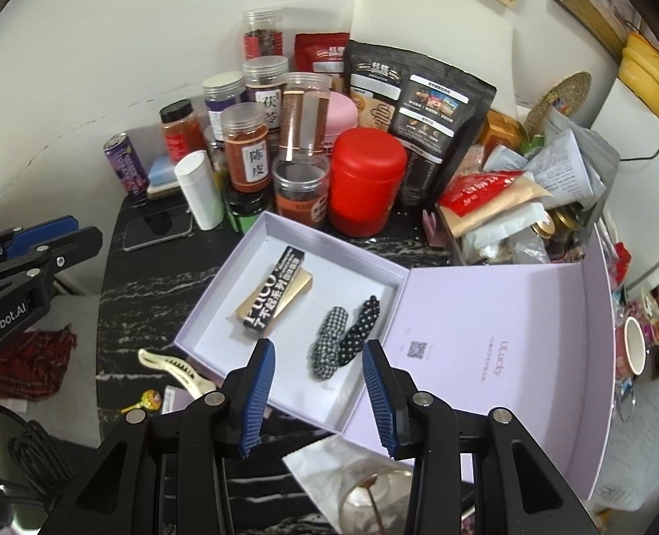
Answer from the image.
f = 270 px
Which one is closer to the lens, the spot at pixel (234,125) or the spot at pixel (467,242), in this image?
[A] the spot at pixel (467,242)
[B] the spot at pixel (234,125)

[B]

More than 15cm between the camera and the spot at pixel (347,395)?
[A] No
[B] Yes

[B]

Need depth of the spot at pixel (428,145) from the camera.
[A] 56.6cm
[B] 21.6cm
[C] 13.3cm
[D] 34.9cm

[D]

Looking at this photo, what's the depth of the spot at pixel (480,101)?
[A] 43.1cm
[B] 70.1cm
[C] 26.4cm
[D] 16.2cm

[C]

